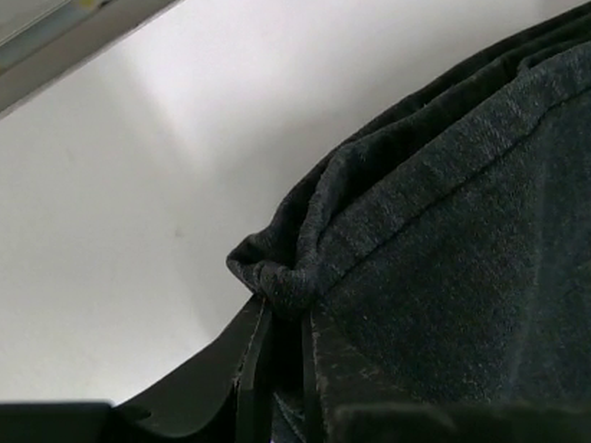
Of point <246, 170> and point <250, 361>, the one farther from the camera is point <246, 170>.
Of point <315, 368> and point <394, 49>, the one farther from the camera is point <394, 49>.
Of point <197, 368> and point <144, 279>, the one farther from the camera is point <144, 279>.
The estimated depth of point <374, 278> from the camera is 161 mm.
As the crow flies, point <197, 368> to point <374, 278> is 78 mm.
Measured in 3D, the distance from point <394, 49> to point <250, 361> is 126 mm.
